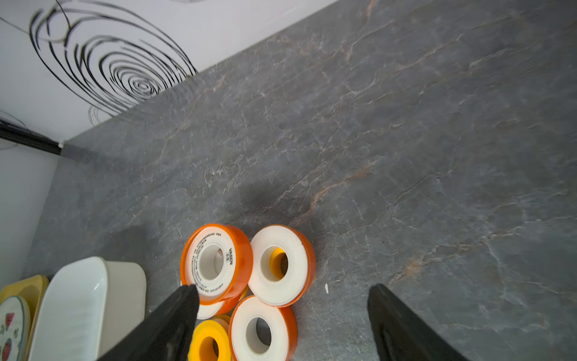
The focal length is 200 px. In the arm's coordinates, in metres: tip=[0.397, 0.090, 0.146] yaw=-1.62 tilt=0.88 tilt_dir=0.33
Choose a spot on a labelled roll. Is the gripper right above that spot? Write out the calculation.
Labelled roll: pixel (277, 285)
Where the gripper would land: (337, 273)
Gap right in the picture ~ -0.049 m
Gap up in the picture ~ -0.008 m
Picture right, in the arm's axes = (cos(yaw), sin(yaw)) = (cos(-1.62), sin(-1.62)) = (-0.049, -0.999)
Picture up, in the arm's axes = (-sin(yaw), cos(yaw)) = (0.999, -0.049)
Move = gap right * picture right + gap up * picture up = -0.049 * (-0.049, -0.999) + (-0.008) * (0.999, -0.049) = (-0.006, 0.049) m
New position = tip + move = (0.397, 0.090) + (-0.006, 0.049) = (0.391, 0.139) m
Length of the move = sqrt((-0.006)**2 + 0.049**2) = 0.049 m
Lined up (within 0.02 m)? 0.049 >= 0.02, so no
